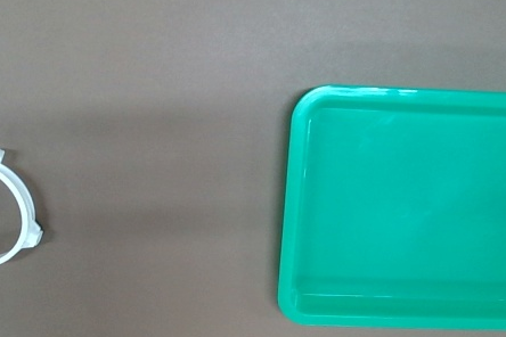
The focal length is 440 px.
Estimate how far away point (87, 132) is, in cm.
46.0
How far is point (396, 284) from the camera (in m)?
0.516
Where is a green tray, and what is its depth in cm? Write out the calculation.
Pixel: (439, 206)
Opposite edges: (432, 327), (440, 90)
Size in pixels = √((440 − 432)² + (327 − 90)²) = 237 px
Real size ≈ 26.3 cm
Distance = focal length × real size / size in pixels = 440 × 26.3 / 237 = 48.8 cm
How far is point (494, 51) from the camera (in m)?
0.440
